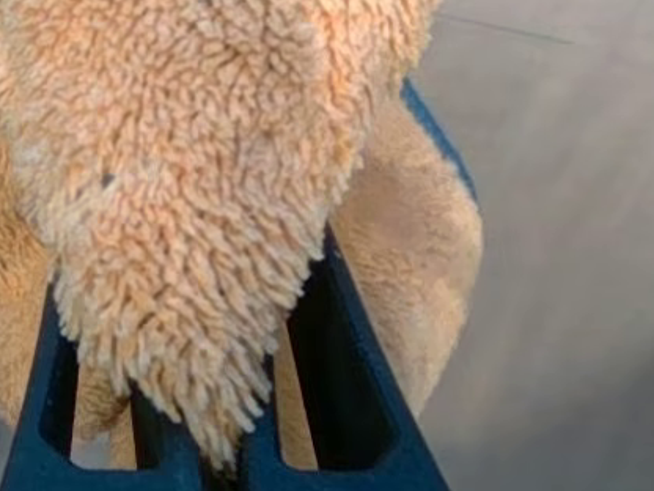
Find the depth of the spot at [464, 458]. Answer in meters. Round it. About 0.56 m from the camera.
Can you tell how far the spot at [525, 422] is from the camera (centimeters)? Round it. Somewhere near 55 cm.
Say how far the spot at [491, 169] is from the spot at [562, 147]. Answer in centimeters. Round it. ~3 cm
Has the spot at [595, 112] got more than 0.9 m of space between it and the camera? no
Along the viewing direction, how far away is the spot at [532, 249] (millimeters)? It's about 509 mm away.
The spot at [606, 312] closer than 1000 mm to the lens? yes
